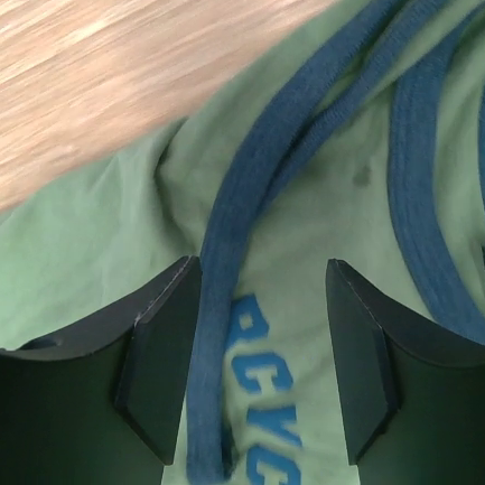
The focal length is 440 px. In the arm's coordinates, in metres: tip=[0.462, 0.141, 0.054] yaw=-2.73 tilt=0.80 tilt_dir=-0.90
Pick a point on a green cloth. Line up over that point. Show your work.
Green cloth: at (21, 274)
Where the gripper would land: (285, 248)
Error right in the image ~ -0.136 m
Error up in the image ~ -0.021 m
Image right, in the arm's axes = (cos(yaw), sin(yaw)) = (cos(-2.73), sin(-2.73)) = (-0.916, -0.400)
Image up, in the arm's axes = (-sin(yaw), cos(yaw)) = (0.400, -0.916)
Move = error right * image right + error up * image up = -0.136 * (-0.916, -0.400) + (-0.021) * (0.400, -0.916) = (0.116, 0.074) m
Goal = tip + move = (0.462, 0.141) + (0.116, 0.074) = (0.578, 0.215) m
Length of the move = sqrt(0.116**2 + 0.074**2) = 0.138 m
Lined up before the move (within 0.02 m)? 0.138 >= 0.02, so no
